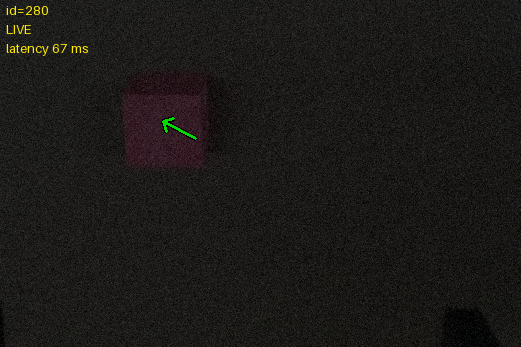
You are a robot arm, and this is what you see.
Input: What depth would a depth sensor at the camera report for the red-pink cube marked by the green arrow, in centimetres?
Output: 56.5 cm
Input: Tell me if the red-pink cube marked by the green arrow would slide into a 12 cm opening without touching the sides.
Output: yes
